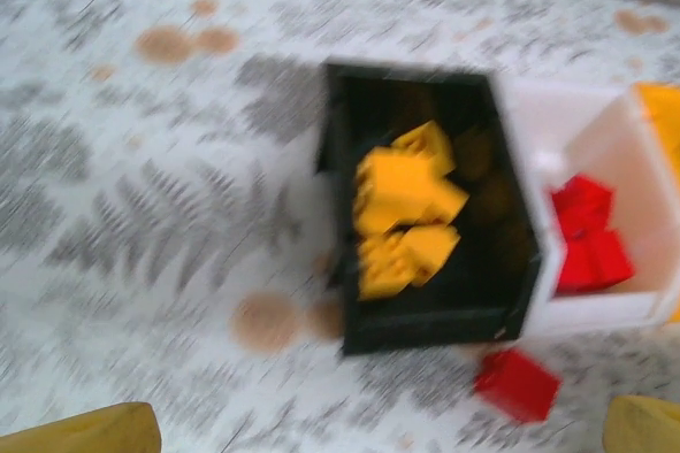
Which gripper side, left or right, should face away from the red lego at (512, 381) for a sideways push, as the camera sees it?
left

If grasping right here misses the red lego at (512, 381), should the retry be further to the left or right in the camera view?
right

